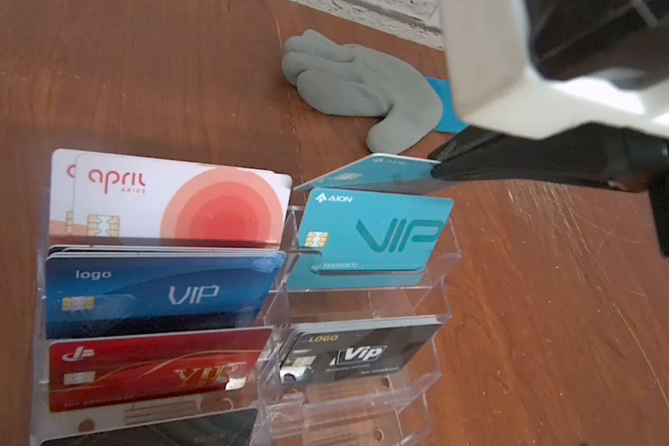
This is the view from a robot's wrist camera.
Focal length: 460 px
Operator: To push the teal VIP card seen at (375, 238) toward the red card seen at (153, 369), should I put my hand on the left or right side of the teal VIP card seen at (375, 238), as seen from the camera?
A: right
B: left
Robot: A
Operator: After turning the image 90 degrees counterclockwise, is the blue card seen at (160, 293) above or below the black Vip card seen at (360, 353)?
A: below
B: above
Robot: A
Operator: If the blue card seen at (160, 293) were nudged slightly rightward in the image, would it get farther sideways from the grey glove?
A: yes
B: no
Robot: B
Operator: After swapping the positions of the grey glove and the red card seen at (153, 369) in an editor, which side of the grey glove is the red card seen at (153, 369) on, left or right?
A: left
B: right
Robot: B
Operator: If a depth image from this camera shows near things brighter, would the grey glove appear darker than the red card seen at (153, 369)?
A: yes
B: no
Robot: A
